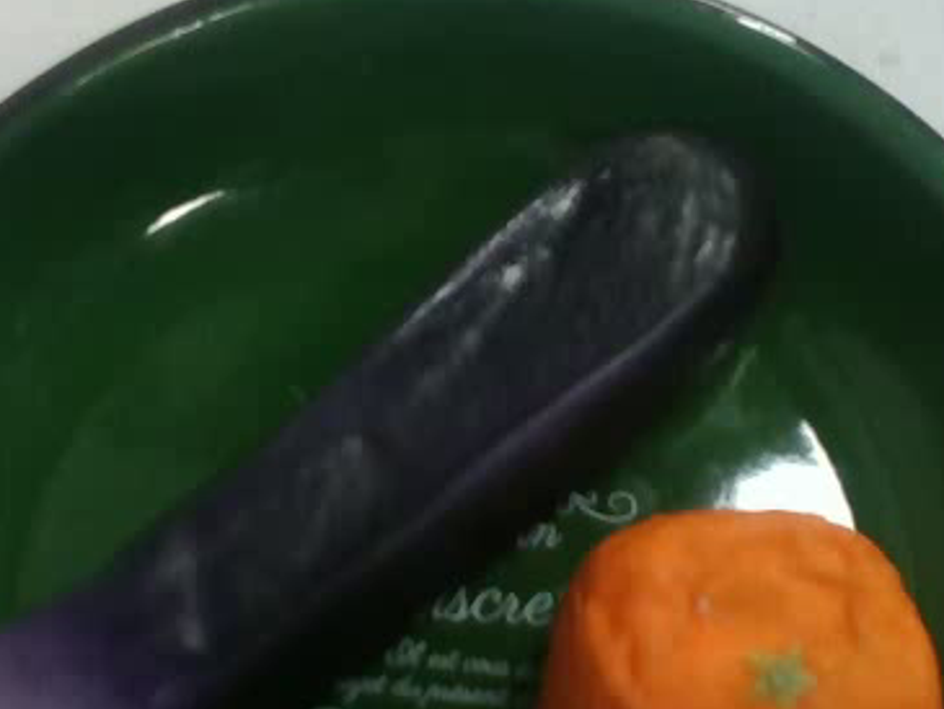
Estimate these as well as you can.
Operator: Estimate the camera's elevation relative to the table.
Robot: The camera is at 265mm.
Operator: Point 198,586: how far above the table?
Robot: It's 37mm up.
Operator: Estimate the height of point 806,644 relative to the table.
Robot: It's 49mm up.
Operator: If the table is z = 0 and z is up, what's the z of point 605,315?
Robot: Its height is 32mm.
